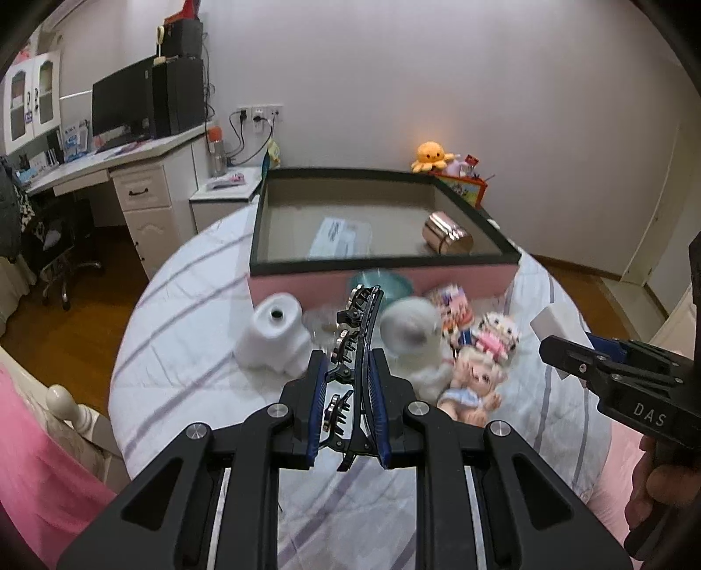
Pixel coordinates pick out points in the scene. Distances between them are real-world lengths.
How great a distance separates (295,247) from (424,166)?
108.9 cm

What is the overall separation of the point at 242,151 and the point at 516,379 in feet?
4.901

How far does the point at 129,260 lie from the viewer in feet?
4.323

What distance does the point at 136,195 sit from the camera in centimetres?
82.7

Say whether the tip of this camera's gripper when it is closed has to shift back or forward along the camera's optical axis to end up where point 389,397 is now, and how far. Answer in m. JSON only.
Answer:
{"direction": "back", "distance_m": 0.048}

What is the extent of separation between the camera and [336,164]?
132.6 centimetres

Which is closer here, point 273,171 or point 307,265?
point 307,265

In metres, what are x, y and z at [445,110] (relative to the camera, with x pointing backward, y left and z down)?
(-1.102, -0.528, -0.921)

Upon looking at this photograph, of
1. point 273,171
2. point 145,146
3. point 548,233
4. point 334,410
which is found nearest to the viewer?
point 334,410

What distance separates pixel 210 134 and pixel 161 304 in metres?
1.230

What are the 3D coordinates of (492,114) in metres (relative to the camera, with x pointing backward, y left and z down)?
(-1.079, -0.813, -0.950)

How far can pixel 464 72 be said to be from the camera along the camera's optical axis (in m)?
0.943

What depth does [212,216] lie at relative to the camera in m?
1.101

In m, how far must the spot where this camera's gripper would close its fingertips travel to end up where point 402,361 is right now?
0.063

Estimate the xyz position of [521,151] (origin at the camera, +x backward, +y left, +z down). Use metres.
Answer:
(-1.203, -1.064, -0.817)

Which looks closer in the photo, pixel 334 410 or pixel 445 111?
pixel 334 410

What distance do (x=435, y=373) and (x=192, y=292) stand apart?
0.234 meters

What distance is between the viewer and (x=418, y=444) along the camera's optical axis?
65 mm

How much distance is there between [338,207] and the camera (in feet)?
1.305

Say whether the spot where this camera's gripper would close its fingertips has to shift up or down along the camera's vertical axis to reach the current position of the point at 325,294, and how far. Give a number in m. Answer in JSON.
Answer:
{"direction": "up", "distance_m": 0.029}

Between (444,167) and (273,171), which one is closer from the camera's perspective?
(273,171)

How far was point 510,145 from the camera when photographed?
1.188 m

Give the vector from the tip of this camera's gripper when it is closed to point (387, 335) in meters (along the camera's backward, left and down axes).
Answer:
(-0.050, -0.030, -0.003)

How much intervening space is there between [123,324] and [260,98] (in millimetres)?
1310

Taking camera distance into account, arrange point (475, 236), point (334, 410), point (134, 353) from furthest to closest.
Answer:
point (475, 236) > point (134, 353) > point (334, 410)

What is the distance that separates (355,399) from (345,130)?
138.7cm

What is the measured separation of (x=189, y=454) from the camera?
53 mm
